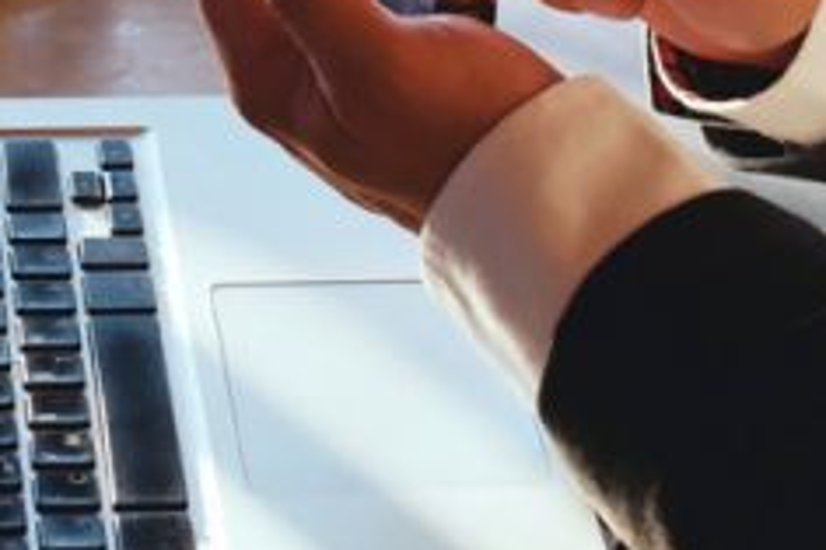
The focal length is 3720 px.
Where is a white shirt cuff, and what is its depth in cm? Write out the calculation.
Pixel: (547, 211)
Opposite edges: (453, 313), (642, 110)
Size in the image = √((642 - 453)² + (313 - 110)²) = 277 px
True size ≈ 7.4 cm
Distance from the camera = focal length × true size / size in the image = 3720 × 7.4 / 277 = 99.4 cm
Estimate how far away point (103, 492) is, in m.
1.00
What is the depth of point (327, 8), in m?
1.04
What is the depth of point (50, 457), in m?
1.01
